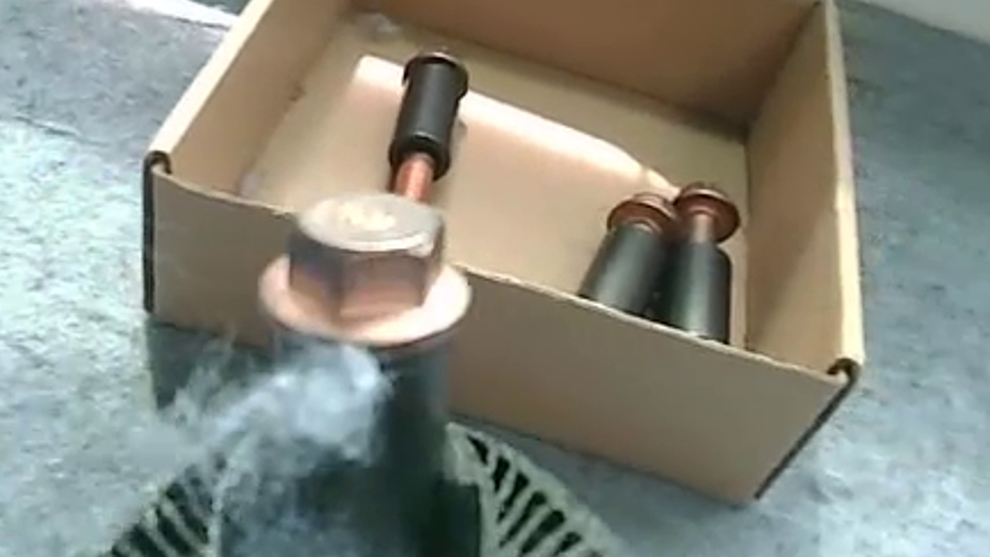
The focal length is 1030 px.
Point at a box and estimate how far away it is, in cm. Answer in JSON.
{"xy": [626, 65], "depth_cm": 33.8}
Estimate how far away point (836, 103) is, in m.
0.27
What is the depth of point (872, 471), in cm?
25.2
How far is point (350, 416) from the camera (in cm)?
9.9
